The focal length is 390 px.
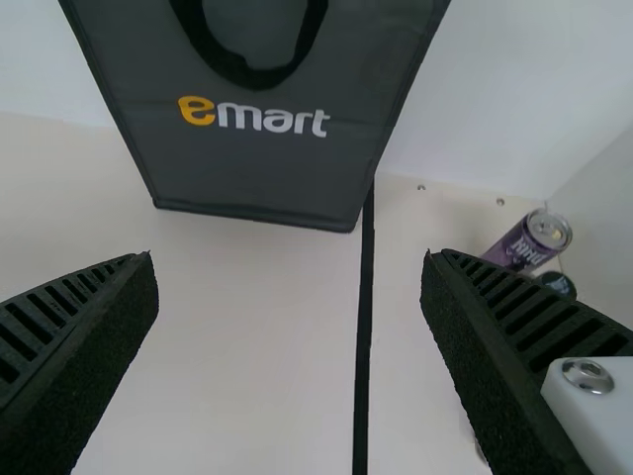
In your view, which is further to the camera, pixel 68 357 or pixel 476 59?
pixel 476 59

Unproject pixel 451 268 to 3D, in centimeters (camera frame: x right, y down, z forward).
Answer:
(3.5, 0.8, 10.2)

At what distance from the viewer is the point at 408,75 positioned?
13.75 inches

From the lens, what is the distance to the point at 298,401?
1.494 ft

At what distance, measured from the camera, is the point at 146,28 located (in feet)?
1.017

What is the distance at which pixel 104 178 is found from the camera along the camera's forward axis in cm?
57.0

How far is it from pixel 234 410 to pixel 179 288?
0.549 ft

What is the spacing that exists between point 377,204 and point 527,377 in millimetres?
557

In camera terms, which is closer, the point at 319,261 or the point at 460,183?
the point at 319,261

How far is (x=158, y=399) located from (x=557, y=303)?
1.491ft

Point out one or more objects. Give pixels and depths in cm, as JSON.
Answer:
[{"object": "can", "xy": [529, 241], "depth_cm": 44.1}]

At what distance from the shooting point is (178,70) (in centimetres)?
34.6

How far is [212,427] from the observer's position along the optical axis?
1.407 ft

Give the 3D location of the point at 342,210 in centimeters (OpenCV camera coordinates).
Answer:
(3.5, -3.7, 53.8)

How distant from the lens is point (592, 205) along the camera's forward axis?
567 mm

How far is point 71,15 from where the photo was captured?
0.301m

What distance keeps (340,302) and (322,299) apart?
24mm

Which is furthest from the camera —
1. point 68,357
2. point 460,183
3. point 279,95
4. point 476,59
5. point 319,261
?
point 460,183
